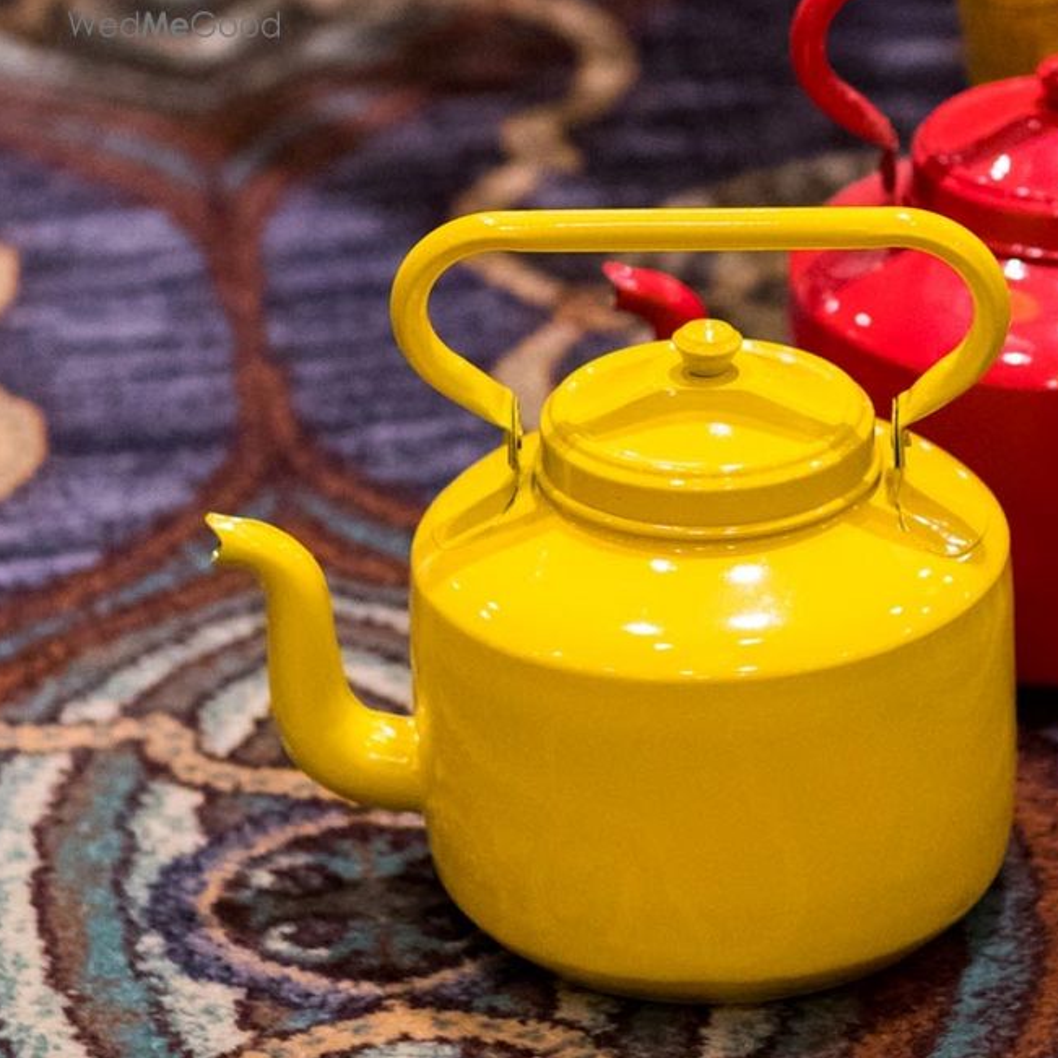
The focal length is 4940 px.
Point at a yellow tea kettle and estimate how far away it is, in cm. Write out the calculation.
Position in the image: (685, 641)
Edge pixels: (678, 216), (699, 992)
Size in pixels = √((699 − 678)² + (992 − 216)²) = 776 px
Actual size ≈ 17.5 cm
Distance = focal length × actual size / size in pixels = 4940 × 17.5 / 776 = 111.4 cm
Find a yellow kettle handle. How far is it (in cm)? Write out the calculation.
Position in the image: (698, 239)
Edge pixels: (390, 293), (1003, 283)
Size in pixels = √((1003 − 390)² + (293 − 283)²) = 613 px
Actual size ≈ 13.9 cm
Distance = focal length × actual size / size in pixels = 4940 × 13.9 / 613 = 112.0 cm
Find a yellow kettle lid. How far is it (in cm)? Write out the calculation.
Position in the image: (707, 436)
Edge pixels: (538, 441), (875, 431)
Size in pixels = √((875 − 538)² + (441 − 431)²) = 337 px
Actual size ≈ 7.6 cm
Distance = focal length × actual size / size in pixels = 4940 × 7.6 / 337 = 111.4 cm
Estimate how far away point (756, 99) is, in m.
1.573
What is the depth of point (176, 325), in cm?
144.6
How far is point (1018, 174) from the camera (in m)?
1.216
